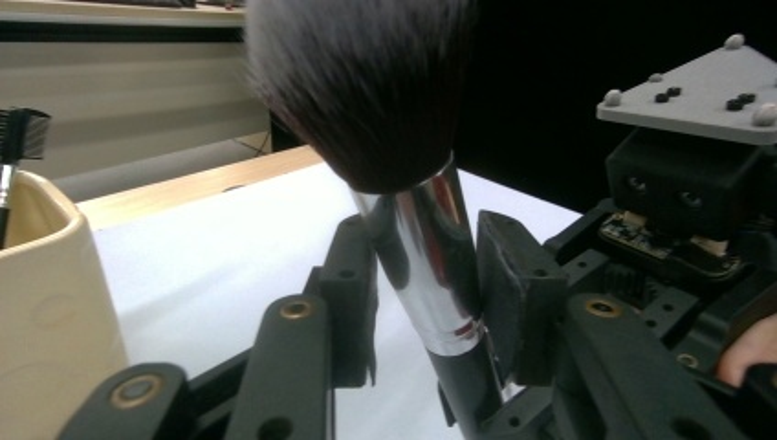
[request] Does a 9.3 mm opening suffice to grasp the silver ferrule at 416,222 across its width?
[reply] No.
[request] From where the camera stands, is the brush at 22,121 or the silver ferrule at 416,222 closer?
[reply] The silver ferrule.
